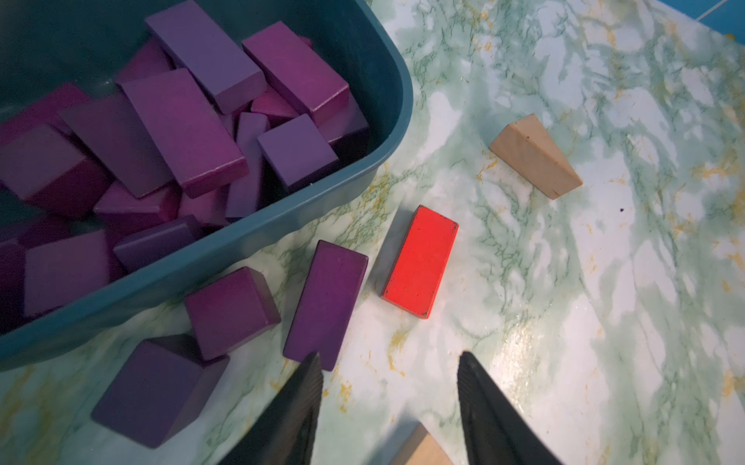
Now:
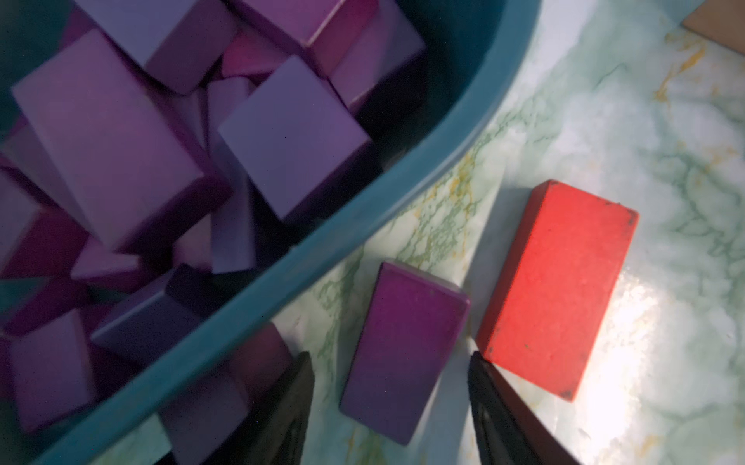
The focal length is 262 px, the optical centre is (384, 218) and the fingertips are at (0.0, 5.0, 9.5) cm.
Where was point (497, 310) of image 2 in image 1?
[391, 271]
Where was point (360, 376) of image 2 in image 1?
[304, 309]
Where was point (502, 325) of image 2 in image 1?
[393, 278]
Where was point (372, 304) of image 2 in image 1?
[312, 262]
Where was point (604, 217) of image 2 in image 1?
[444, 225]
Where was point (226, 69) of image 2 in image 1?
[254, 108]
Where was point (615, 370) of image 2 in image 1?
[450, 311]
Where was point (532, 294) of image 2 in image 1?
[409, 260]
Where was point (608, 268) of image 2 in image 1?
[445, 250]
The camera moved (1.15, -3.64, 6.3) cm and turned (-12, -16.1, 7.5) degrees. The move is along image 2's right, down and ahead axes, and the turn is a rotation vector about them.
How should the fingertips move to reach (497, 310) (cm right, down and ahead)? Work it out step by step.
Same point in image 1: (391, 271)
Lens distortion: small
Corrected for the turn = (391, 271) rotated by (12, 16.1, -7.5) degrees = (470, 210)
Disparity in y = 210 - 310 = -100 px
Pixels from centre = 210 - 218 = -8 px
Depth = (focal length × move down - pixels from centre × move ahead) / disparity = (262 × (-3.64) - (-8) × 6.3) / (-100) = (-953.68 - (-50.4)) / (-100) = -903.28 / (-100) = 9.0 cm
Right of the camera ≈ 3.9 cm
Down from the camera ≈ 3.0 cm
Offset = (right, down, depth) - fingertips = (3.9, 3.0, 9.0) - (0.0, 5.0, 9.5) = (3.9, -2.0, -0.5) cm
Between the fingers? no
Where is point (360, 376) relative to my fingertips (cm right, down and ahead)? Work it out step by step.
Same point in image 1: (304, 309)
Lens distortion: small
Corrected for the turn = (304, 309) rotated by (12, 16.1, -7.5) degrees = (390, 253)
Disparity in y = 253 - 376 = -123 px
Pixels from centre = 253 - 218 = 35 px
Depth = (focal length × move down - pixels from centre × move ahead) / disparity = (262 × (-3.64) - 35 × 6.3) / (-123) = (-953.68 - 220.5) / (-123) = -1174.18 / (-123) = 9.5 cm
Right of the camera ≈ -0.9 cm
Down from the camera ≈ 5.4 cm
Offset = (right, down, depth) - fingertips = (-0.9, 5.4, 9.5) - (0.0, 5.0, 9.5) = (-0.9, 0.4, 0.0) cm
Between the fingers? yes
